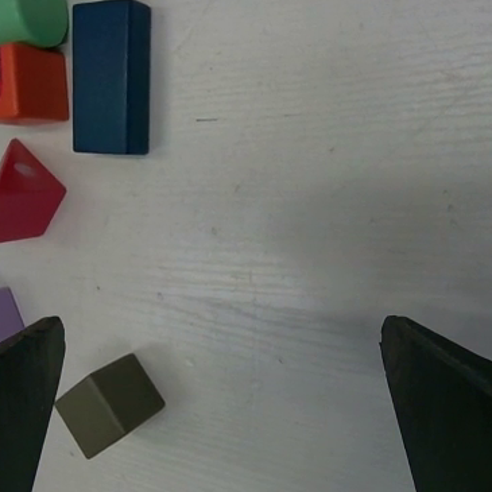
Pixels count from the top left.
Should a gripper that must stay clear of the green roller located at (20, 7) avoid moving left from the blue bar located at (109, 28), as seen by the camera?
yes
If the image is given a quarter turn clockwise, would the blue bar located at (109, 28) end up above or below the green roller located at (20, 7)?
below
